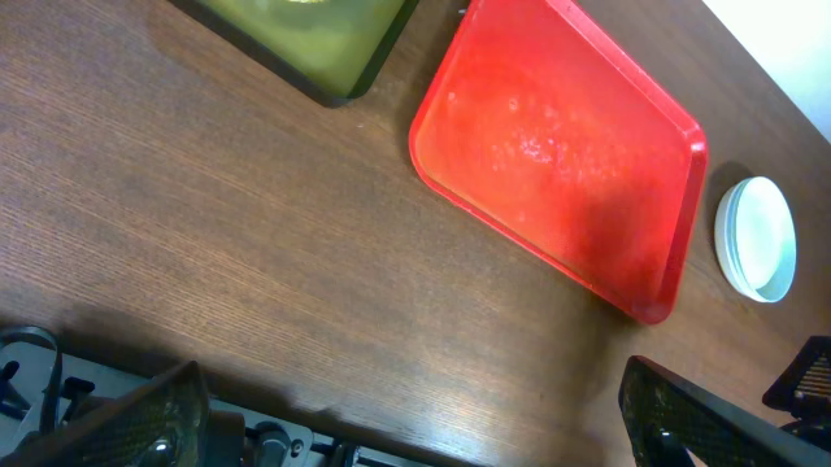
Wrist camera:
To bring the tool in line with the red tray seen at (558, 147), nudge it right.
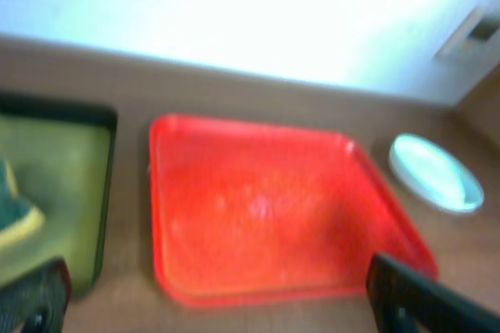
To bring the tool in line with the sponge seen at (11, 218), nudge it left.
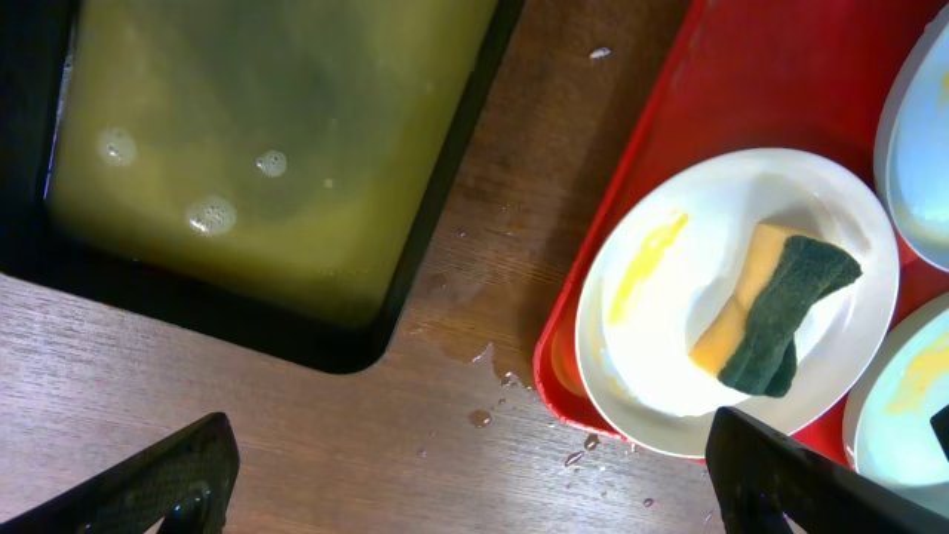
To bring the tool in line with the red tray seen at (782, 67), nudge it right.
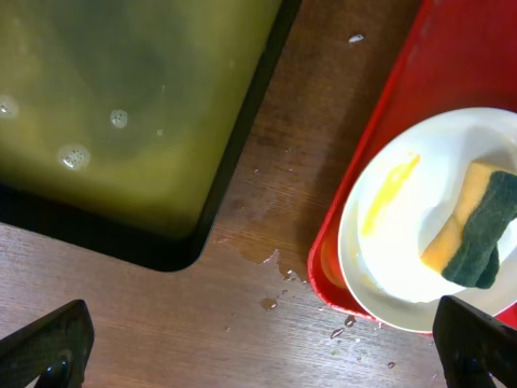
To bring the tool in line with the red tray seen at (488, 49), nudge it right.
